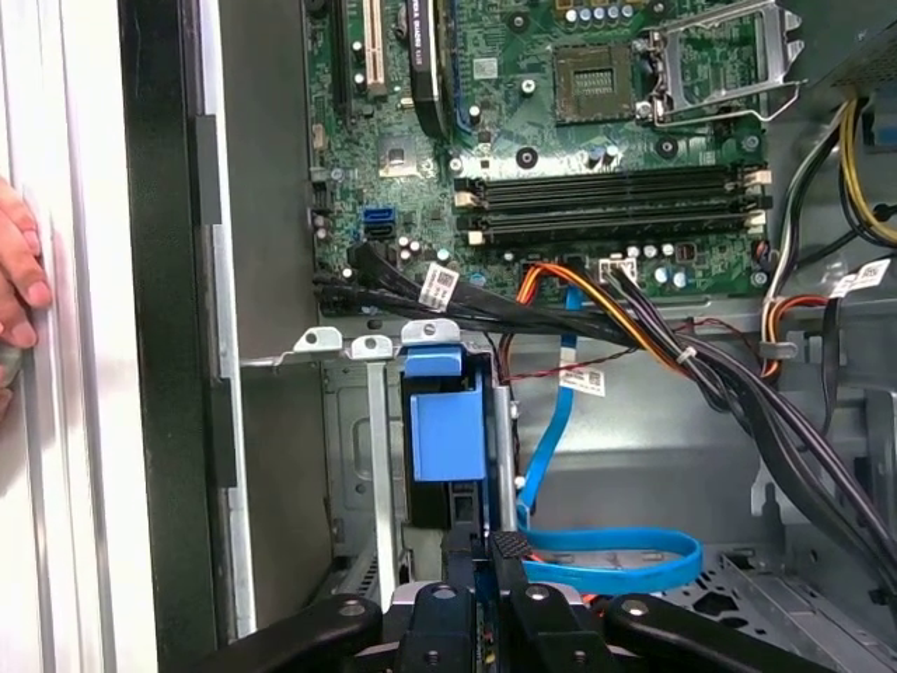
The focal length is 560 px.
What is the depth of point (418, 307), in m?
0.248
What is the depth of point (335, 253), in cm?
30.8
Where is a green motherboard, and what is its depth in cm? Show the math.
Pixel: (543, 167)
Edge pixels: (313, 149), (765, 149)
Apparent size = 765 - 313 = 452 px
Actual size ≈ 24.5 cm
Depth = focal length · actual size / apparent size = 560 · 24.5 / 452 = 30.4 cm
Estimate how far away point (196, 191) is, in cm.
15.8
